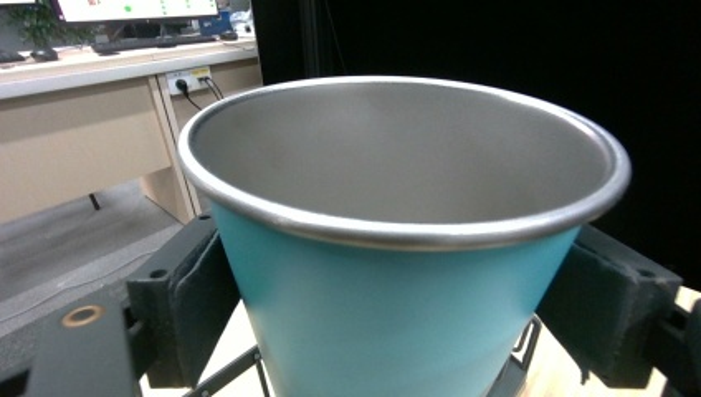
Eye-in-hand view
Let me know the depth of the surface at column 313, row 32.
The surface at column 313, row 32 sits about 1169 mm away.
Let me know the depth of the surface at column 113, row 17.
The surface at column 113, row 17 sits about 1441 mm away.
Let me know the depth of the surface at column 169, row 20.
The surface at column 169, row 20 sits about 1581 mm away.
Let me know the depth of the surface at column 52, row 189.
The surface at column 52, row 189 sits about 1191 mm away.
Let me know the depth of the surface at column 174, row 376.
The surface at column 174, row 376 sits about 70 mm away.
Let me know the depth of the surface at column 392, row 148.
The surface at column 392, row 148 sits about 124 mm away.
